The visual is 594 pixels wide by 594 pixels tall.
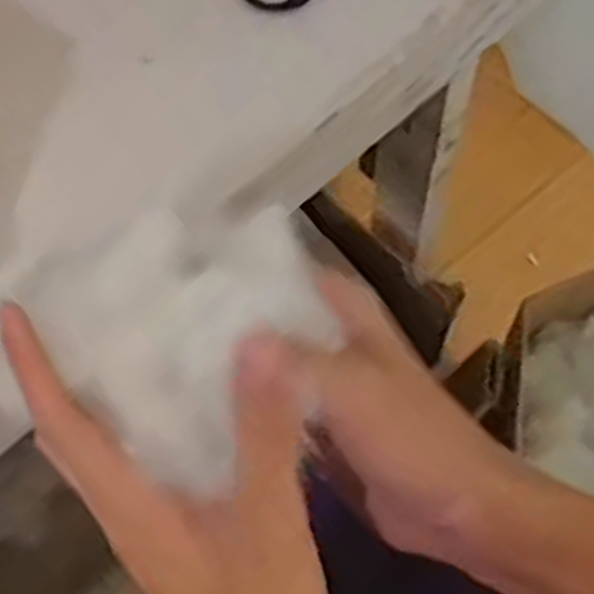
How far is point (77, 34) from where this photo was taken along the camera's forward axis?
611 millimetres

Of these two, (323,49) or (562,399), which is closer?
(323,49)

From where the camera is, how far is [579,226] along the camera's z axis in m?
1.38

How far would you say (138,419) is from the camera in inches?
11.78

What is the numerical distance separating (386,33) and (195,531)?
0.41 meters

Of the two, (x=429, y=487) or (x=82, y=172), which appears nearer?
(x=429, y=487)

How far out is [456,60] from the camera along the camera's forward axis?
26.05 inches

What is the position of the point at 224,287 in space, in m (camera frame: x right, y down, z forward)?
(-0.023, -0.003, 0.298)

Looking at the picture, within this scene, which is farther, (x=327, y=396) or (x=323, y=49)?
(x=323, y=49)

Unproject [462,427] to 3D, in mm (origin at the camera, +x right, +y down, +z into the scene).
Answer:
(56, 44, 339)

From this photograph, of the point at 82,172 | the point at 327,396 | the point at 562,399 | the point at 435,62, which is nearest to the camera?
the point at 327,396

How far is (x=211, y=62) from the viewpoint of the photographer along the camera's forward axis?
1.942ft

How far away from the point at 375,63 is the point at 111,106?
16.7 centimetres

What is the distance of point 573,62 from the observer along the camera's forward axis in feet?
3.13

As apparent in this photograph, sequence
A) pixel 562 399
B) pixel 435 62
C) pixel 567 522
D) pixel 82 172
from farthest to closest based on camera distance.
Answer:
pixel 562 399 > pixel 435 62 > pixel 82 172 > pixel 567 522

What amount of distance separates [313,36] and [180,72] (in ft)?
0.30

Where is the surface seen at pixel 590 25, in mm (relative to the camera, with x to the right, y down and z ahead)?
(269, -252, 901)

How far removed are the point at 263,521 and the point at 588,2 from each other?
2.412ft

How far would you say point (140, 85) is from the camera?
0.59 meters

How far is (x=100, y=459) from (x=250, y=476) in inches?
2.17

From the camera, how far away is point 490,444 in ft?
1.13

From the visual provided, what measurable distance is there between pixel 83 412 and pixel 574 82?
78.5 cm

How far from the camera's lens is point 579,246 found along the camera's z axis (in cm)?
138.2
